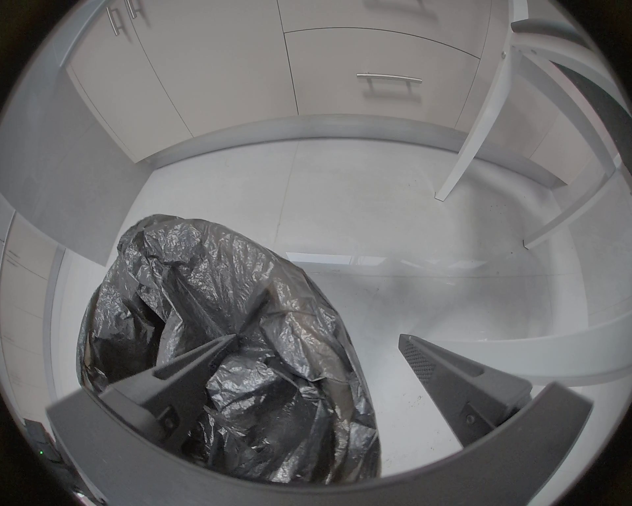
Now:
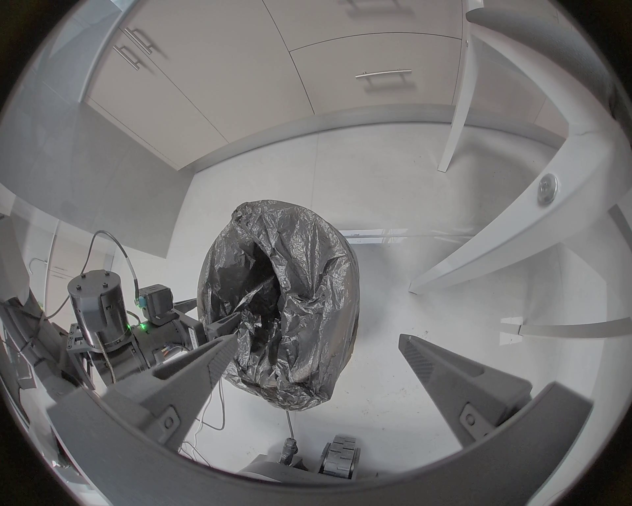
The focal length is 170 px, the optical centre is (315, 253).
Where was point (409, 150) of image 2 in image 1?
[403, 172]
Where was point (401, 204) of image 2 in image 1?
[394, 235]
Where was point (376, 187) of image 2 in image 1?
[363, 210]
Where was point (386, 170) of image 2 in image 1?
[377, 191]
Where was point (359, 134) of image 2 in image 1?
[346, 148]
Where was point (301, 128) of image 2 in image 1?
[280, 131]
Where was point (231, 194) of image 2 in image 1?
[185, 199]
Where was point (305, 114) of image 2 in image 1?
[288, 113]
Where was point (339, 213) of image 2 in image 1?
[314, 239]
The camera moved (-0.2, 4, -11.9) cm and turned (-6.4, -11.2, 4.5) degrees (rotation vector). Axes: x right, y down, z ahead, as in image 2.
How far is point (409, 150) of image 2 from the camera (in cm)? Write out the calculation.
In image 1: (403, 172)
Lens distortion: too large to triangulate
Depth by eye: about 45.7 cm
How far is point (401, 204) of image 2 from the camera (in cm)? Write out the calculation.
In image 1: (394, 235)
Lens distortion: too large to triangulate
Depth by eye: about 42.1 cm
